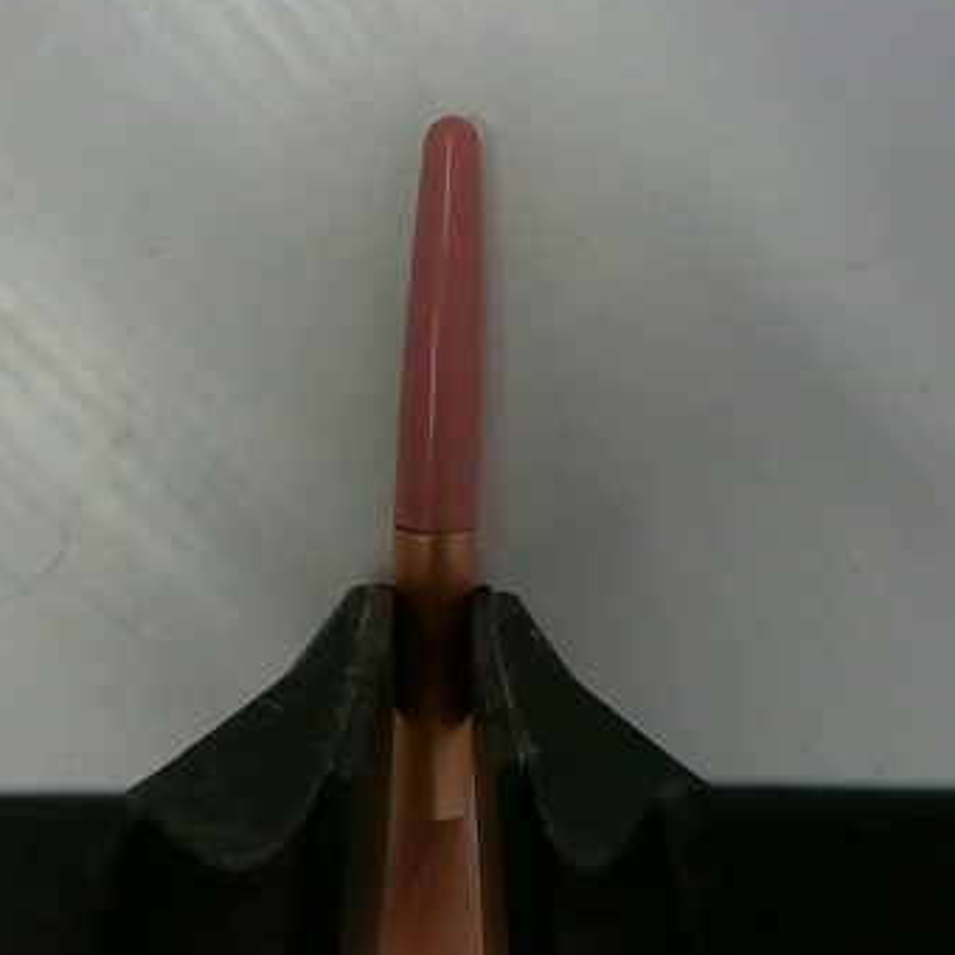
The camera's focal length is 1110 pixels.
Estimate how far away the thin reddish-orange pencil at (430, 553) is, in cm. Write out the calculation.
Actual span: about 1.1 cm
Endpoints: (393, 553), (475, 553)
Apparent span = 475 - 393 = 82 px
Distance from the camera = focal length * actual span / apparent span = 1110 * 1.1 / 82 = 14.9 cm
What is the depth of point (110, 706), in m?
0.151
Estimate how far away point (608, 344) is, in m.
0.142
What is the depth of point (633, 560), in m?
0.150
